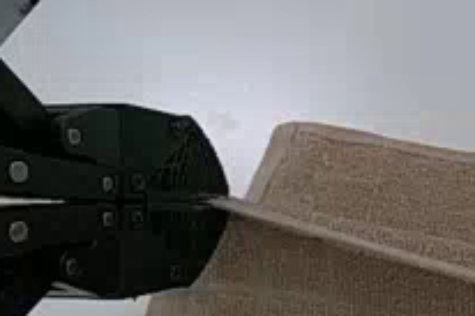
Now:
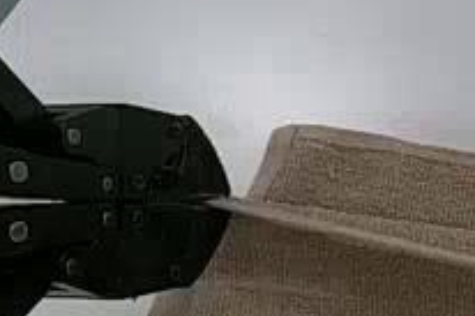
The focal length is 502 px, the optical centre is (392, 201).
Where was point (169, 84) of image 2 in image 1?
[170, 85]
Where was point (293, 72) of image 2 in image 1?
[281, 80]
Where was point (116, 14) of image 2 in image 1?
[119, 25]
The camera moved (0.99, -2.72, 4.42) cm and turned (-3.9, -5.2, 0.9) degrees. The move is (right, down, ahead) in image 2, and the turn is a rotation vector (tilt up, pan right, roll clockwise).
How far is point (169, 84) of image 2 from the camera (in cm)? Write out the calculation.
In image 1: (170, 85)
Lens distortion: small
Without the rotation = (170, 85) rotated by (3.9, 5.2, -0.9) degrees = (217, 56)
Parallax in x = 217 - 169 = 48 px
Pixels from centre = 217 - 392 = -175 px
Depth = (focal length * move right - pixels from centre * move ahead) / parallax = (502 * 0.99 - (-175) * 4.42) / 48 = (496.98 - (-773.5)) / 48 = 1270.48 / 48 = 26.5 cm
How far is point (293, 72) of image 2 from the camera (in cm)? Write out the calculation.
In image 1: (281, 80)
Lens distortion: small
Without the rotation = (281, 80) rotated by (3.9, 5.2, -0.9) degrees = (324, 47)
Parallax in x = 324 - 293 = 31 px
Pixels from centre = 324 - 392 = -68 px
Depth = (focal length * move right - pixels from centre * move ahead) / parallax = (502 * 0.99 - (-68) * 4.42) / 31 = (496.98 - (-300.56)) / 31 = 797.54 / 31 = 25.7 cm
